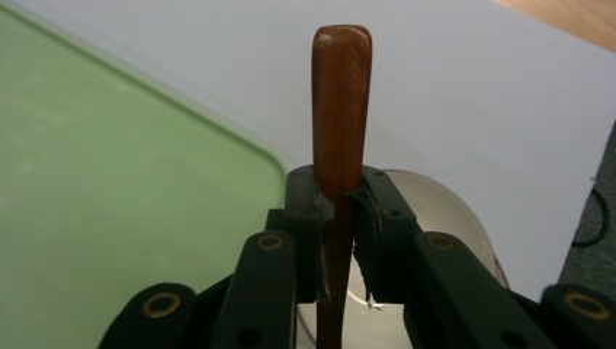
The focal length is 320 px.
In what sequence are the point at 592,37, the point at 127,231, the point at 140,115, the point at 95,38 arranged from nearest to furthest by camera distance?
the point at 127,231
the point at 140,115
the point at 95,38
the point at 592,37

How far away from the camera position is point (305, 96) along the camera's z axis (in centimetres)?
27.8

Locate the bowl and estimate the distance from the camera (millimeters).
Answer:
[427,211], 202 millimeters

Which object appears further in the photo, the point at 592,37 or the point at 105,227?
the point at 592,37

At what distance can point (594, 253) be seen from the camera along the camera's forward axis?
3.169 ft

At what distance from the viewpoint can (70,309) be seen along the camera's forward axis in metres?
0.232

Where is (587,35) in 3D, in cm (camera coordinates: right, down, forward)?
(28.3, -14.0, 31.8)

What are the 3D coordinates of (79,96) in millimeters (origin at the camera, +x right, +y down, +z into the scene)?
(-198, -67, 271)

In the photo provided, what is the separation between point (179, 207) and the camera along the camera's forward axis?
250 millimetres

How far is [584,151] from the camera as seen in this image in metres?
0.269

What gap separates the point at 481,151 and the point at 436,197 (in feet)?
0.357

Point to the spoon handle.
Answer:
[339,109]

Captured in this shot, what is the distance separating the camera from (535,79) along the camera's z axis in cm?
28.4

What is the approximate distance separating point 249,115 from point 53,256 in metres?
0.187

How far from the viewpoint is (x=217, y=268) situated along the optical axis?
0.785 feet

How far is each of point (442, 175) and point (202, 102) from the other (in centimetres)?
21.4

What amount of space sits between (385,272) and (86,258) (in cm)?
25.5

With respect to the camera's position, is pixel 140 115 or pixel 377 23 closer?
pixel 140 115

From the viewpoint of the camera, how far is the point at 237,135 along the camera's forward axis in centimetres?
25.7
